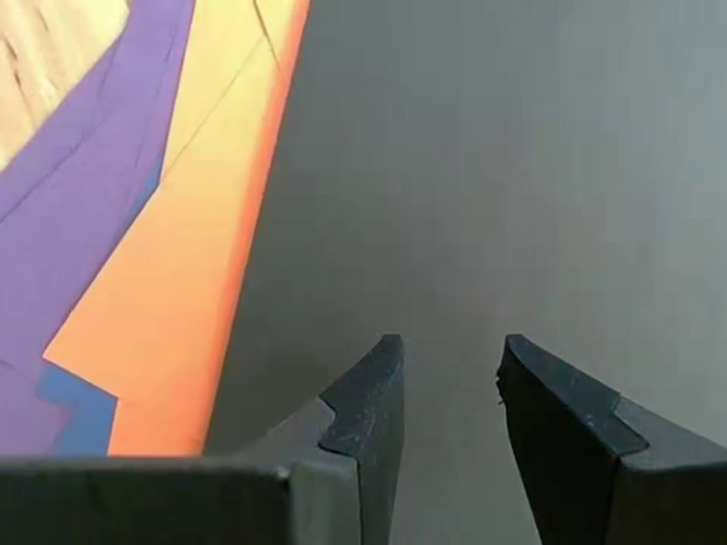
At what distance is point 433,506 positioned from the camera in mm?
131

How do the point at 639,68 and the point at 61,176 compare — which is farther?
the point at 639,68

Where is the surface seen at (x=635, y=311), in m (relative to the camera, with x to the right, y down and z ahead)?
(0.082, 0.012, 0.139)

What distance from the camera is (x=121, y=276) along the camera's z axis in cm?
11.8

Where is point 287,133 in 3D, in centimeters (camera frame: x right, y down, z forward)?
(-1.8, -3.4, 12.4)

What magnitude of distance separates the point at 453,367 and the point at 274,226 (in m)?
0.060

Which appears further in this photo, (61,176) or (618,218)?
(618,218)

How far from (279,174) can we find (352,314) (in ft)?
0.128

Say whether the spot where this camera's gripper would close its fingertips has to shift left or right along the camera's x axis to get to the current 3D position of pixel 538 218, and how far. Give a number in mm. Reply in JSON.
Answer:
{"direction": "right", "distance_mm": 29}

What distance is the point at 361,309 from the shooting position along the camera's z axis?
0.127m

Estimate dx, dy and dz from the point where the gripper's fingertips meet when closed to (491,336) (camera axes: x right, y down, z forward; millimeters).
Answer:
(15, -1, 26)

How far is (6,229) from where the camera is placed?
4.51 inches

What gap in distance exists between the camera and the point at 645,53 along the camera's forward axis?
0.455 ft

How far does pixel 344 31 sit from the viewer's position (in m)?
0.126

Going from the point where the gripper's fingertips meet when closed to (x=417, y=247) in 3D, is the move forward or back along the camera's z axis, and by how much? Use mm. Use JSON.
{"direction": "forward", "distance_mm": 23}

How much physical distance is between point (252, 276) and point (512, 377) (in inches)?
2.60

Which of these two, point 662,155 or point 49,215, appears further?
point 662,155

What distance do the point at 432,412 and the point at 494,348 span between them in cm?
2.4

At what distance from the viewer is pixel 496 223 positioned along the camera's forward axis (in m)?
0.134

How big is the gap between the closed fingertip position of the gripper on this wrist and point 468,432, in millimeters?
36

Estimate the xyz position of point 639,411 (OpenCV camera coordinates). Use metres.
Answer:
(0.040, 0.020, 0.067)

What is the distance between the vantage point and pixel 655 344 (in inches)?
5.56

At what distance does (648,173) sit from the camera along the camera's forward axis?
0.139 m

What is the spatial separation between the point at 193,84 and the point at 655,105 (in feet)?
0.424

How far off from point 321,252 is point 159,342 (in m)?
0.043
